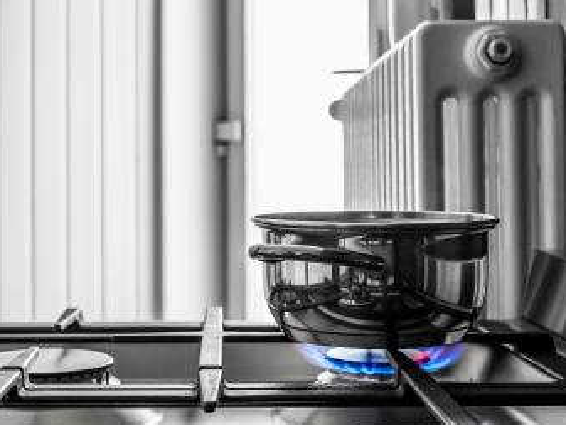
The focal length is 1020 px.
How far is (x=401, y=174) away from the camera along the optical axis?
1.19 meters

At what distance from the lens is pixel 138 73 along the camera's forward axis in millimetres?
2583

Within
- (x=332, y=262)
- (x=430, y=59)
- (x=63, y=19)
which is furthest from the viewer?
(x=63, y=19)

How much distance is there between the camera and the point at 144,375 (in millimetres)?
862

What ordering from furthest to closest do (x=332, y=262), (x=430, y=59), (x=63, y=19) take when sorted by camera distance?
(x=63, y=19) → (x=430, y=59) → (x=332, y=262)

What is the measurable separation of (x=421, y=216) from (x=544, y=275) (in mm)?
227

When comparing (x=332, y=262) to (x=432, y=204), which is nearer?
(x=332, y=262)

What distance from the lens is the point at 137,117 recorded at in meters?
2.59

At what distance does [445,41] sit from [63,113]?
169cm

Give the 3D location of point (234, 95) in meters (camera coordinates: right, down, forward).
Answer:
(-0.12, -0.30, 2.60)

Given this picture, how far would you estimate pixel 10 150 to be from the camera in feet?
8.29

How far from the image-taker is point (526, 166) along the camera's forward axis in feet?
3.25

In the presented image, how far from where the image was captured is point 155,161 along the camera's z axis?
2.61m

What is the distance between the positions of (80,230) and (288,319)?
6.54ft

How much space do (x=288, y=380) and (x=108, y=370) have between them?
150 mm

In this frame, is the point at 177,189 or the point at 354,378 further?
the point at 177,189

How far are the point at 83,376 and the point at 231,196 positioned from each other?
1901mm

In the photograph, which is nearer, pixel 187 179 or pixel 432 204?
pixel 432 204

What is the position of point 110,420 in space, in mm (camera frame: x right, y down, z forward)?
(-113, 136, 667)

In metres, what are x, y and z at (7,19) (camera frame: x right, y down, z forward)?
(-0.67, -0.47, 2.51)

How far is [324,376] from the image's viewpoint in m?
0.76

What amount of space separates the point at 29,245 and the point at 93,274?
172 mm

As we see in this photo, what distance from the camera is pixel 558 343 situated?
81cm
